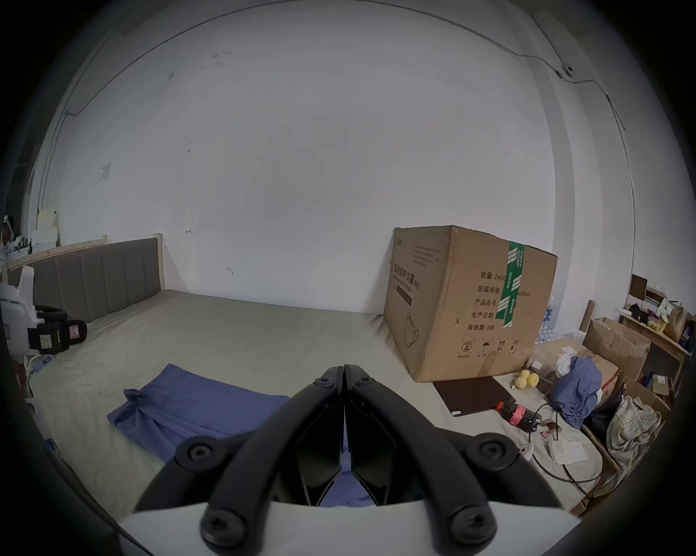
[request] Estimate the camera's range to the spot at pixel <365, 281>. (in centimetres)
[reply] 114.1 centimetres.
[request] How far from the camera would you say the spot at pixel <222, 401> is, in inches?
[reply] 15.9 inches.
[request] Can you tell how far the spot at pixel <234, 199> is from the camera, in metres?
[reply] 1.009 metres.
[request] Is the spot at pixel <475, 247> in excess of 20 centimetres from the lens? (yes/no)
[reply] Yes.
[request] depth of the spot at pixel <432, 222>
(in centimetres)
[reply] 107.8 centimetres.
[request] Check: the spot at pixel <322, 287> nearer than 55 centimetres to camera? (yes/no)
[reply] No.
